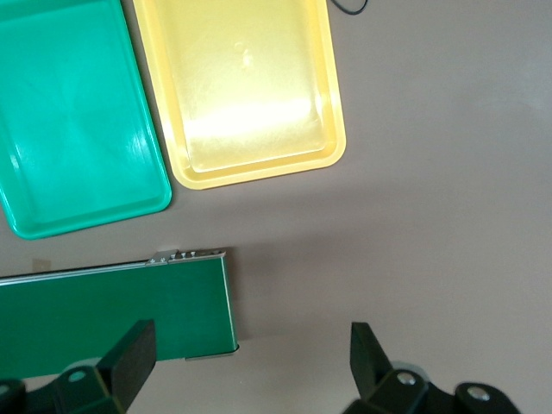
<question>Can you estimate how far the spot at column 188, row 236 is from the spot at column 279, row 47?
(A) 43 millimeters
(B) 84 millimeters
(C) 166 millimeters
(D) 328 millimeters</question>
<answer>(D)</answer>
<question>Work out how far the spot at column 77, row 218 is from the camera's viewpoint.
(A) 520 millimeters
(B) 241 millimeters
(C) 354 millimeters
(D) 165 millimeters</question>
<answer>(A)</answer>
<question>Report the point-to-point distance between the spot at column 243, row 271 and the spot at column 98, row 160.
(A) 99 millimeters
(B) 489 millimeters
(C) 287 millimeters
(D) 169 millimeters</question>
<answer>(C)</answer>
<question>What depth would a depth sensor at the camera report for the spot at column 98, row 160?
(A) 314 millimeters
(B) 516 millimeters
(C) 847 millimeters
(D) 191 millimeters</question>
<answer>(B)</answer>
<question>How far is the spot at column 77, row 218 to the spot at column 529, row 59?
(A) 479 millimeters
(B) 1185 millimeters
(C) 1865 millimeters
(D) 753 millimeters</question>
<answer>(D)</answer>
